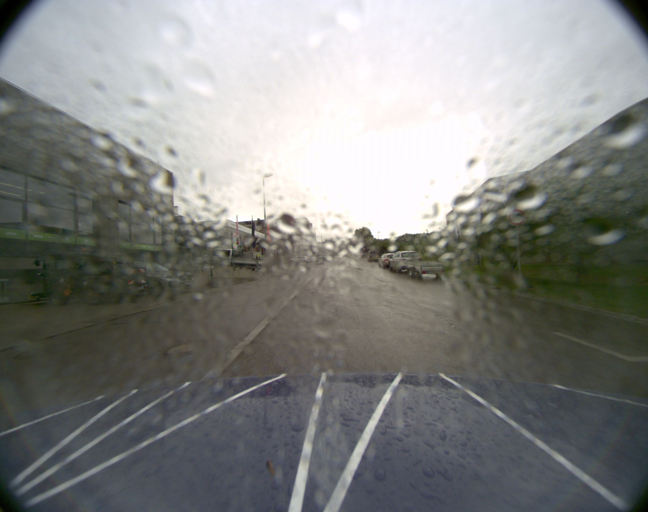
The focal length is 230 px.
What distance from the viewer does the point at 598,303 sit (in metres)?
6.44

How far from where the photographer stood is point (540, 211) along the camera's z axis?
8.96 m

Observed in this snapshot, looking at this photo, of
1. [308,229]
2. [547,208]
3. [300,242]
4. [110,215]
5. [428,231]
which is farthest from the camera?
[308,229]

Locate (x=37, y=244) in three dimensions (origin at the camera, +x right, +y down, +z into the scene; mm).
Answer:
(-12722, -641, 10045)

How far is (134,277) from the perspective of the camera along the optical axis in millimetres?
8694

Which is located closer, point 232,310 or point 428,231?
point 232,310

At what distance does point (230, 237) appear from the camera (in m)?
28.5

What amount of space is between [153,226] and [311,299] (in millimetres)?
14274

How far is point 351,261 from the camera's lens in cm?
4503

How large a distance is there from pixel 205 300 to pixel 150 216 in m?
13.5

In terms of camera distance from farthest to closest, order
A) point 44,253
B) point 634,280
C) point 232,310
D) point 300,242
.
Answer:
point 300,242
point 44,253
point 634,280
point 232,310

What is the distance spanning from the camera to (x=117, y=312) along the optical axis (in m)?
7.70

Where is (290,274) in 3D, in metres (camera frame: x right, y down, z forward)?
(-3.26, 1.49, 21.08)

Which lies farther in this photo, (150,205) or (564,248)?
(150,205)

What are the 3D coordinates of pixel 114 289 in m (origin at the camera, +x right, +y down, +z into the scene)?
(-7.68, 1.13, 8.28)

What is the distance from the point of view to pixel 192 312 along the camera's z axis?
7248mm

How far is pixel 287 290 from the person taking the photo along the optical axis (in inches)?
444

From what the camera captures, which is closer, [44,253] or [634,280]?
[634,280]

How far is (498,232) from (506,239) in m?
0.64

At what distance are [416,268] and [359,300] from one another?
6.90 m

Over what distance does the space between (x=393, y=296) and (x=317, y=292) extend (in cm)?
344

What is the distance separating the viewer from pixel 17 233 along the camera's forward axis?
947 centimetres

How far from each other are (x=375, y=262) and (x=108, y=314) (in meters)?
32.3
